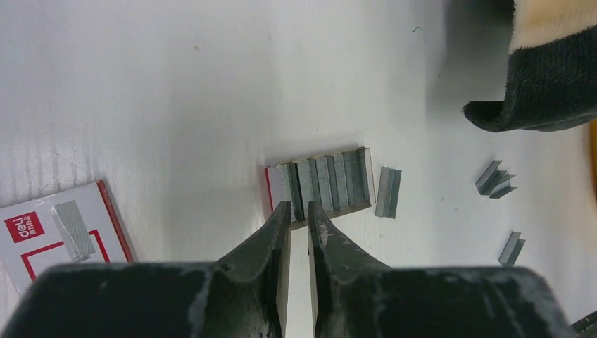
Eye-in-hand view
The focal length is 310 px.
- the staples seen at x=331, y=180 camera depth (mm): 198
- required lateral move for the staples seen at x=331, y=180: right
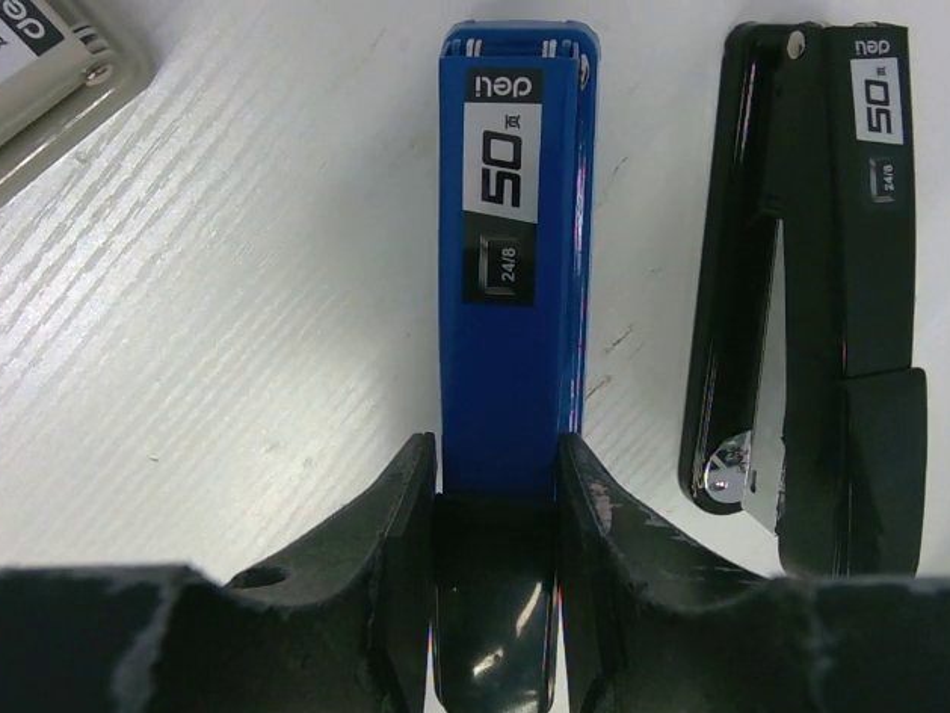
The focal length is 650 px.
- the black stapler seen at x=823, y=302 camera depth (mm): 158
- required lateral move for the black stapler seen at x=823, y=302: right
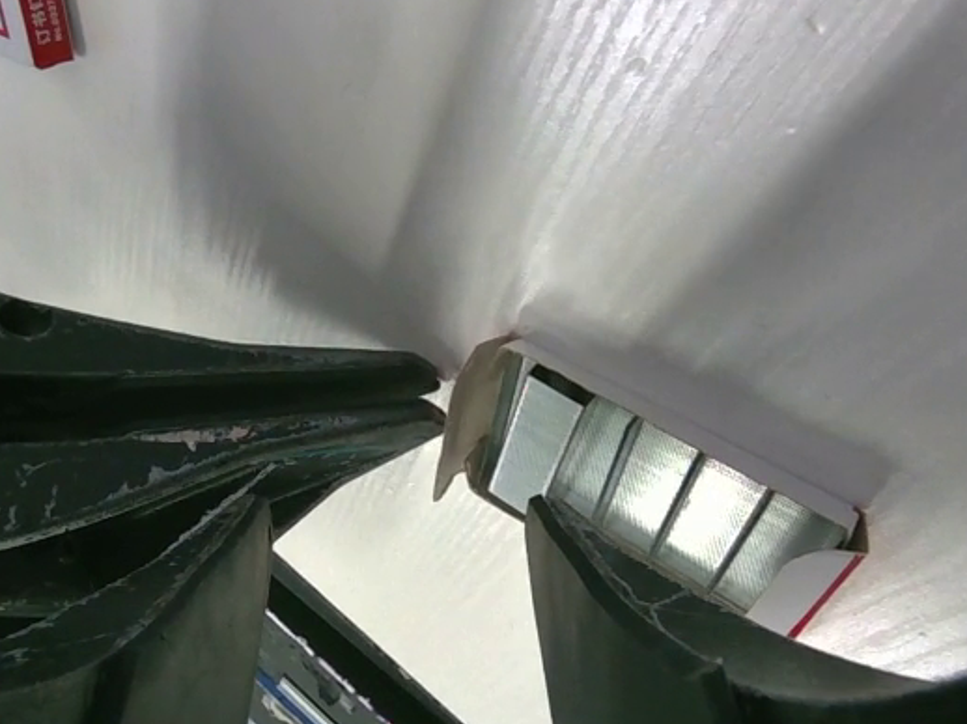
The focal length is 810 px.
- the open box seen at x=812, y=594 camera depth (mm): 145
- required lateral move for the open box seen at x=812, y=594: right
